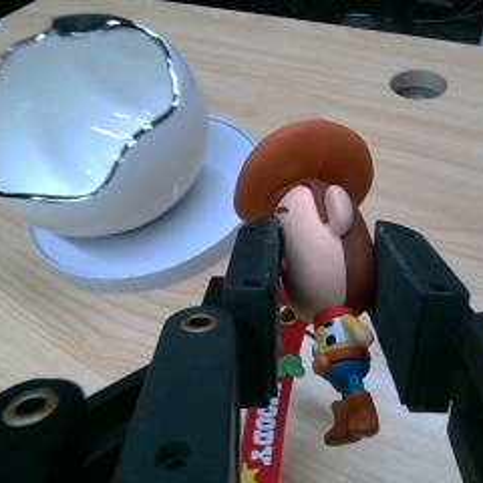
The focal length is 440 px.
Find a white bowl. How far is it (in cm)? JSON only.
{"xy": [83, 125], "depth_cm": 30.5}
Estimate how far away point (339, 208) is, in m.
0.101
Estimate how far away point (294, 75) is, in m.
0.412
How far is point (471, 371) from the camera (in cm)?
6.7
